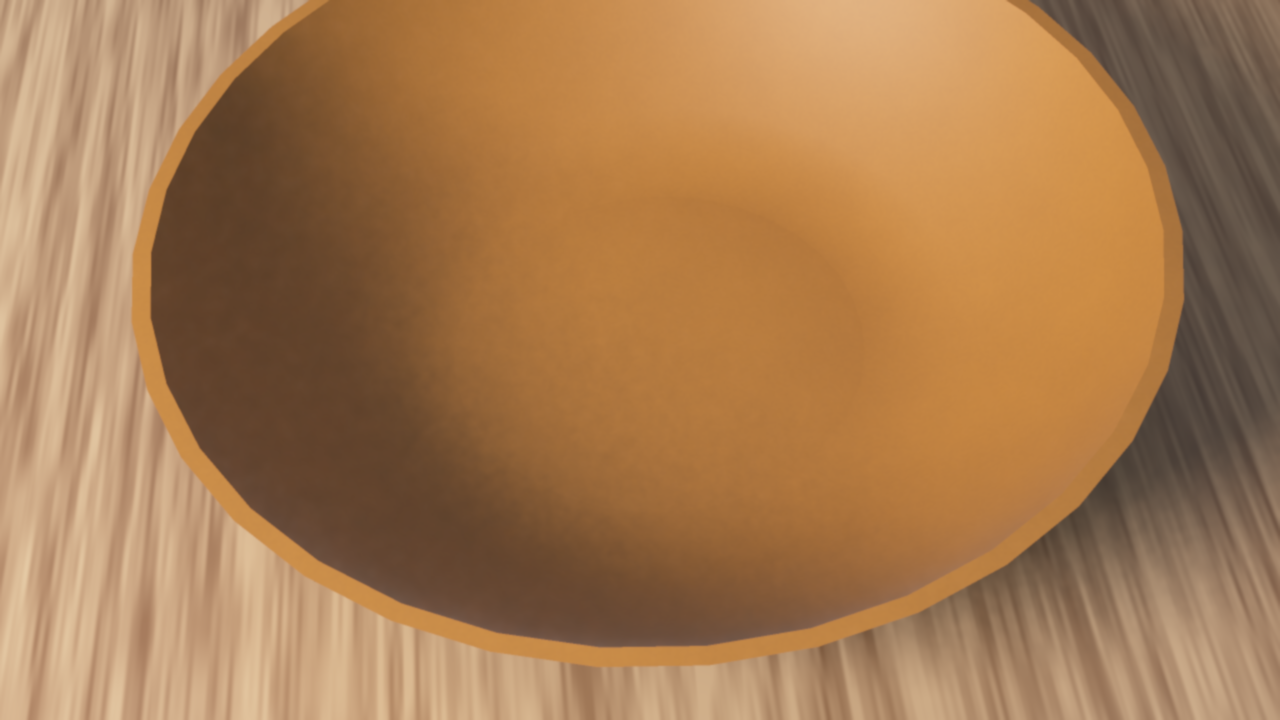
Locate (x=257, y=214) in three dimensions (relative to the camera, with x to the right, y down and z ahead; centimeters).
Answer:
(-6.8, -2.6, 31.2)

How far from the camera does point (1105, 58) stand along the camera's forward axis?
36.6 cm

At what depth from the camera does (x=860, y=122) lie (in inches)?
13.26

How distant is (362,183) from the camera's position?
0.329 metres

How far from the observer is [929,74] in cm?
33.1

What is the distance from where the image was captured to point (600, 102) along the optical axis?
34.7 cm

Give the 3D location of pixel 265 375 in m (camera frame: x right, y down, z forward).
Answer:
(-0.063, 0.003, 0.294)

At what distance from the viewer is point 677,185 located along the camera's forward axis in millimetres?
341

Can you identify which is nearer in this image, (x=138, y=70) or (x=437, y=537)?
(x=437, y=537)

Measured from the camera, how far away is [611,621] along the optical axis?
0.264 m

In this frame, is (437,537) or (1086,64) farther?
(1086,64)

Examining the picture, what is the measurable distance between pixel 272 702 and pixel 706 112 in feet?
0.469

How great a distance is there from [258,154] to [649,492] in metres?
0.094

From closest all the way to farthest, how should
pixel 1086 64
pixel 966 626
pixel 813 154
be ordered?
pixel 966 626, pixel 1086 64, pixel 813 154

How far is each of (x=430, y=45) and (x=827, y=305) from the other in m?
0.092

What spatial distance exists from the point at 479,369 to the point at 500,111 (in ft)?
0.191

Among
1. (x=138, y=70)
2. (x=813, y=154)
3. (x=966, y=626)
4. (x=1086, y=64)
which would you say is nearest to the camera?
(x=966, y=626)

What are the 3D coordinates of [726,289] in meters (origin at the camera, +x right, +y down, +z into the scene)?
(0.016, -0.013, 0.323)

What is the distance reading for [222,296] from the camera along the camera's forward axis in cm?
29.8

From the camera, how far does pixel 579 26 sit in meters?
0.346

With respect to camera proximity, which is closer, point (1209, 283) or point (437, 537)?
point (437, 537)

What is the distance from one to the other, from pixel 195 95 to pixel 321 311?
0.082m

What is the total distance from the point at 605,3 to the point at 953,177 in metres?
0.078
